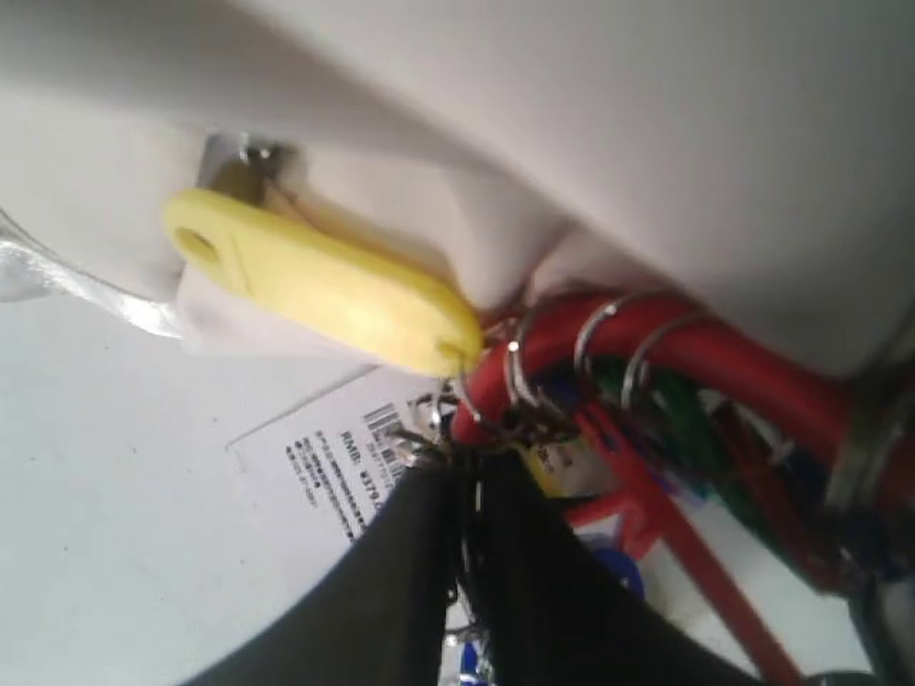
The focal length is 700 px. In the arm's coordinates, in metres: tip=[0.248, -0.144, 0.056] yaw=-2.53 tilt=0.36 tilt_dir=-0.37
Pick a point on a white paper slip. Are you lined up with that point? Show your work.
White paper slip: at (328, 456)
Where the gripper would land: (465, 498)
Offset right in the image ≈ -0.043 m
Offset up in the image ≈ -0.007 m, ignoring height (the point only appears above the landing spot because of the viewpoint)
Image right, in the arm's axes = (cos(yaw), sin(yaw)) = (cos(-2.53), sin(-2.53)) = (-0.819, -0.574)
Image up, in the arm's axes = (-sin(yaw), cos(yaw)) = (0.574, -0.819)
Move = offset right × image right + offset up × image up = -0.043 × (-0.819, -0.574) + (-0.007) × (0.574, -0.819) = (0.031, 0.030) m
Goal = tip + move = (0.248, -0.144) + (0.031, 0.030) = (0.279, -0.114) m
Distance to move = √(0.031² + 0.030²) = 0.043 m
Lined up (within 0.02 m)? 0.043 ≥ 0.02, so no
